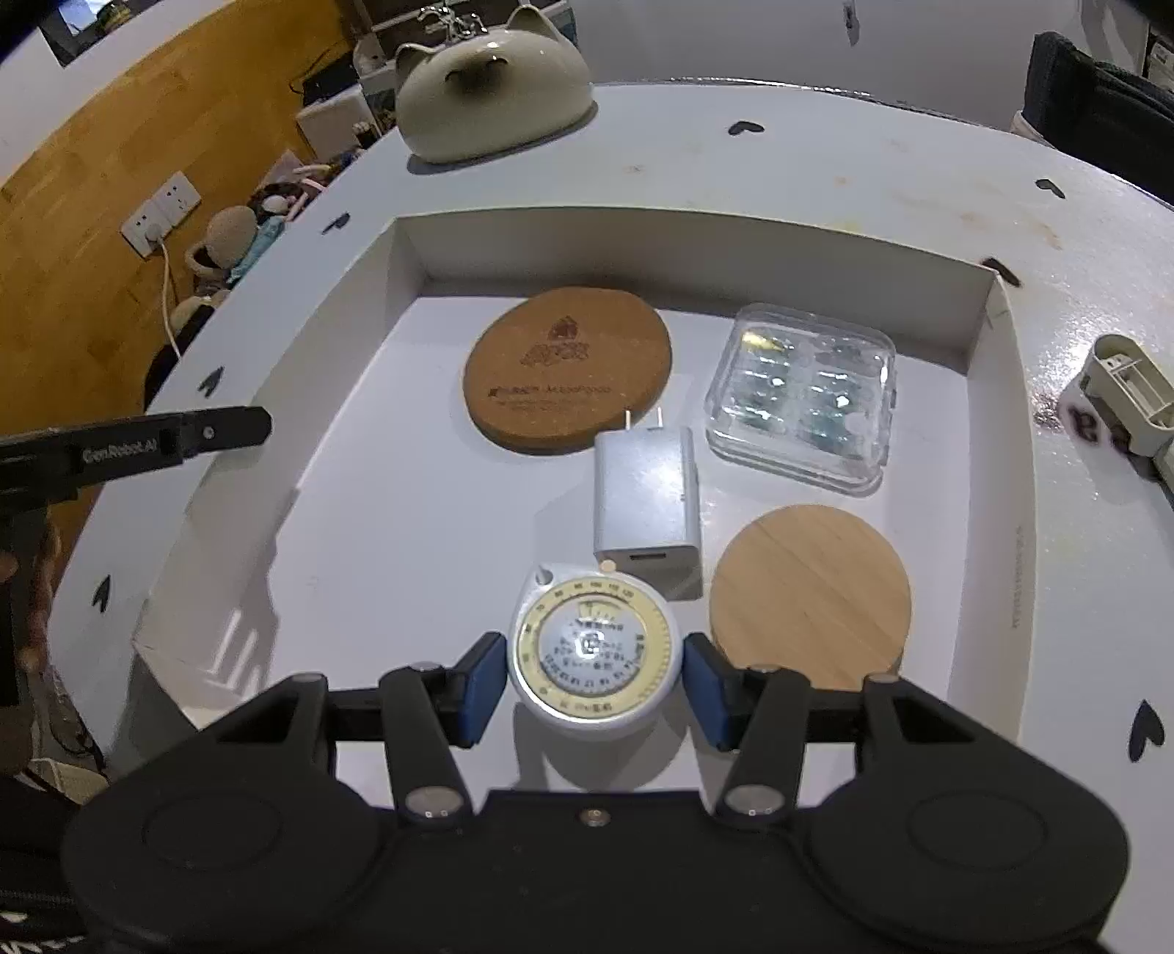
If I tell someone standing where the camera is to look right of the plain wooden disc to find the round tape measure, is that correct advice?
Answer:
no
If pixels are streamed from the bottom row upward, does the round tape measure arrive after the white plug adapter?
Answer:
no
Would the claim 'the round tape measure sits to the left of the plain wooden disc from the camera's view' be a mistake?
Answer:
no
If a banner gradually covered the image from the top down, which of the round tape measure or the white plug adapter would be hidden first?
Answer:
the white plug adapter
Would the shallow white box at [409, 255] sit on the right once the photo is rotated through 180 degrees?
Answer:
yes
